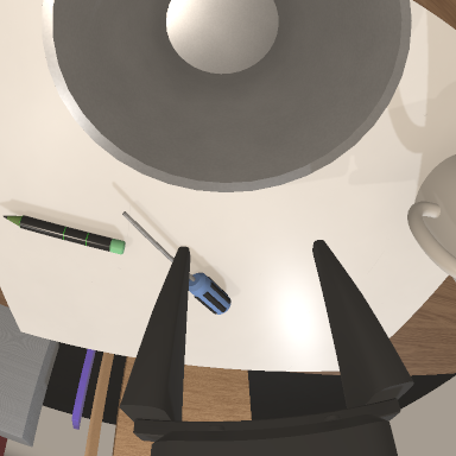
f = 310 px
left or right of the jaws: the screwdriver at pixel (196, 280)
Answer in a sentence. The side of the gripper that the screwdriver at pixel (196, 280) is on is the left.
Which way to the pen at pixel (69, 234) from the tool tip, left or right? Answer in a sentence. The pen at pixel (69, 234) is positioned to the gripper's left.
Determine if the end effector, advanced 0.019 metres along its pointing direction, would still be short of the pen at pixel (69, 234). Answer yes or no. yes
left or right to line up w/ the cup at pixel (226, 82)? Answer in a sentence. With respect to the fingers, the cup at pixel (226, 82) is located on the left.
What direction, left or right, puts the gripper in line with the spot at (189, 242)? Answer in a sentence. With respect to the fingers, the spot at (189, 242) is located on the left.
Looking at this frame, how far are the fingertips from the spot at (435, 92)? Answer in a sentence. Measured at the fingertips, my distance to the spot at (435, 92) is 0.154 metres.
